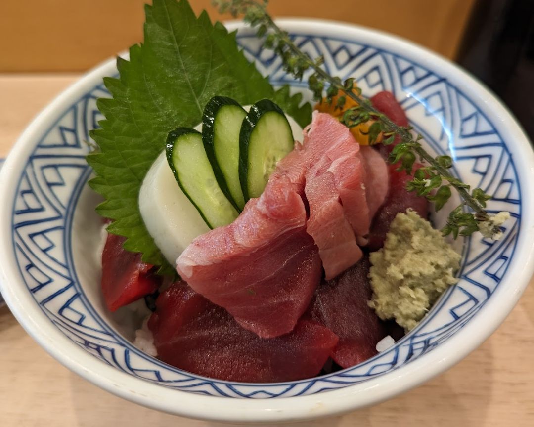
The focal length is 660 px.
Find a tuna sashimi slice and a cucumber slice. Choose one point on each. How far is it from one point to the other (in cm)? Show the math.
Tuna sashimi slice: at (233, 344), depth: about 18.5 cm
Cucumber slice: at (224, 144), depth: about 18.7 cm
Offset across the image: about 5.6 cm
Depth offset = 18.7 - 18.5 = 0.2 cm
Straight-line distance = sqrt(offset across the image^2 + depth offset^2) = sqrt(5.6^2 + 0.2^2) = 5.6 cm
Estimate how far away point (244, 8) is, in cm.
21.5
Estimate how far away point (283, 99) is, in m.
0.23
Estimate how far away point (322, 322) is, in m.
0.18
